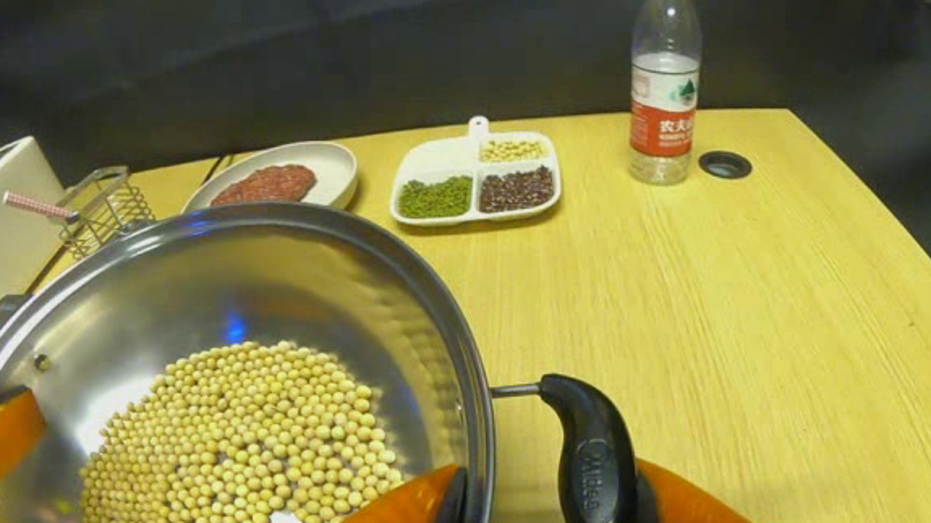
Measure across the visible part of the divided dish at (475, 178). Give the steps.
Actual size: about 16.3 cm
Edges: (397, 179), (558, 161)
Size in the image = sqrt((558 - 397)^2 + (179 - 161)^2) = 162 px
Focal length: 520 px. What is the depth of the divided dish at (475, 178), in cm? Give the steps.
Depth = focal length * actual size / size in the image = 520 * 16.3 / 162 = 52.3 cm
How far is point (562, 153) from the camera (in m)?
0.55
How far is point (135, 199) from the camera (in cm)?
45.4
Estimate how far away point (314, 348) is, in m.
0.23
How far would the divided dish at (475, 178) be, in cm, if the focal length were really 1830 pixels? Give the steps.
Depth = focal length * actual size / size in the image = 1830 * 16.3 / 162 = 184.1 cm
